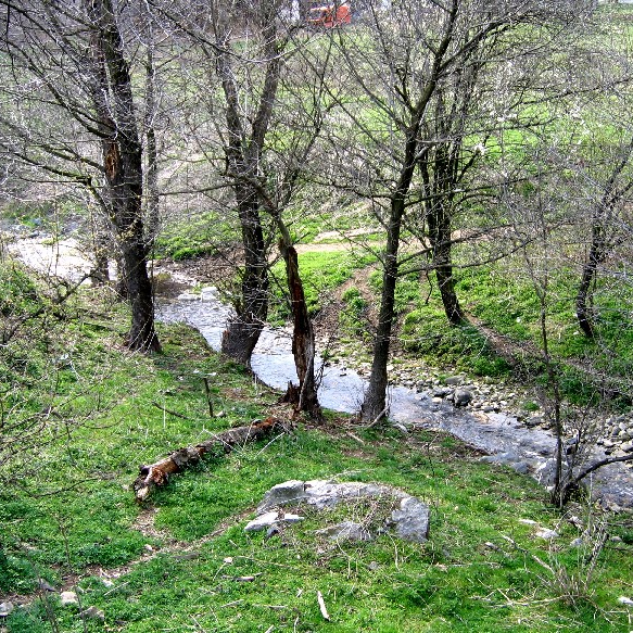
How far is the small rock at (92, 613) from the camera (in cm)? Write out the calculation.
Edge pixels: (80, 614), (105, 616)
Actual size ≈ 18.4 cm
Size in the image = sqrt((105 - 80)^2 + (616 - 614)^2) = 25 px
Focal length ≈ 800 px
Depth = focal length * actual size / size in the image = 800 * 18.4 / 25 = 588.8 cm
